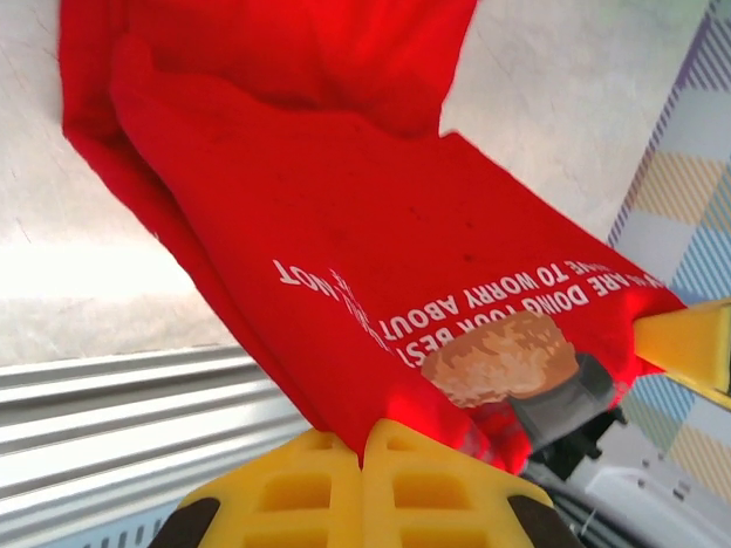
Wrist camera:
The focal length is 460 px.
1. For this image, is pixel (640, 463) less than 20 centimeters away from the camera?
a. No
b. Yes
a.
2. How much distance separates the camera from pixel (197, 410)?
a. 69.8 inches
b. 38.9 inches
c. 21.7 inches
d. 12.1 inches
d.
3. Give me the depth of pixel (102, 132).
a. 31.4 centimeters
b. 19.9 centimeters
b.
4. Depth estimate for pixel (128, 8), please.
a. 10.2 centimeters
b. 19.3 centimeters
b.
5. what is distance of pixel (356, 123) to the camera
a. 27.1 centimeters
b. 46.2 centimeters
a.
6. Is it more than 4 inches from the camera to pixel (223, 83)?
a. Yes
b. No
a.
